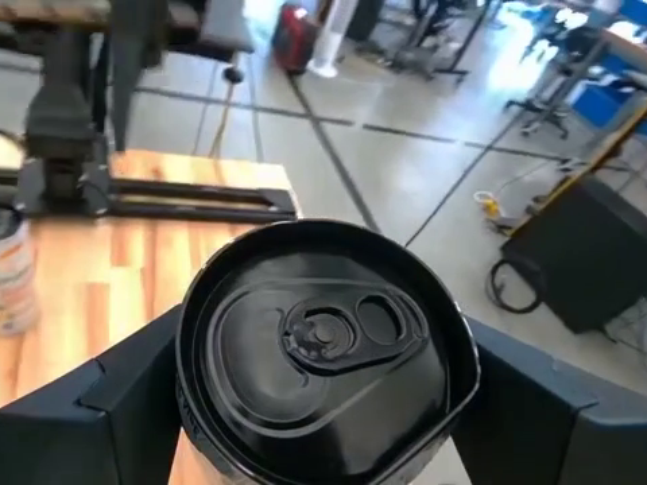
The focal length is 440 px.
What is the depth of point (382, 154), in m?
2.930
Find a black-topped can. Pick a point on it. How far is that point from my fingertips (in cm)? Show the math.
Where the fingertips would meet: at (315, 319), depth ≈ 10.9 cm
Black-topped can: at (328, 368), depth ≈ 8.2 cm
Ahead = object depth - fingertip depth = 8.2 - 10.9 = -2.7 cm
Right of the fingertips ≈ 0.0 cm
Down from the fingertips ≈ 0.5 cm
Straight-line distance = √(ahead² + right² + down²) = √((-2.7)² + 0.0² + 0.5²) = 2.7 cm
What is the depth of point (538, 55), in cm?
456.1
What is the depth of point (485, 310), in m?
2.095
